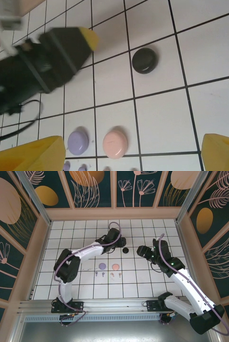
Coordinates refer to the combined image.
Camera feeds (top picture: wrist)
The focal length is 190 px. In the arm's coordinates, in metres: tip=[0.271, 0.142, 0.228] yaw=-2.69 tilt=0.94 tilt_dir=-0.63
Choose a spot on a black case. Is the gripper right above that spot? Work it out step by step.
Black case: at (144, 60)
Going straight down, the gripper lands at: (215, 139)
Gap right in the image ≈ -0.096 m
Gap up in the image ≈ 0.137 m
Image right, in the arm's axes = (cos(yaw), sin(yaw)) = (cos(-2.69), sin(-2.69)) = (-0.900, -0.436)
Image up, in the arm's axes = (-sin(yaw), cos(yaw)) = (0.436, -0.900)
Move = gap right * image right + gap up * image up = -0.096 * (-0.900, -0.436) + 0.137 * (0.436, -0.900) = (0.146, -0.081) m
Goal = tip + move = (0.271, 0.142) + (0.146, -0.081) = (0.417, 0.061) m
Length of the move = sqrt(0.146^2 + (-0.081)^2) = 0.167 m
Lined up (within 0.02 m)? 0.167 >= 0.02, so no
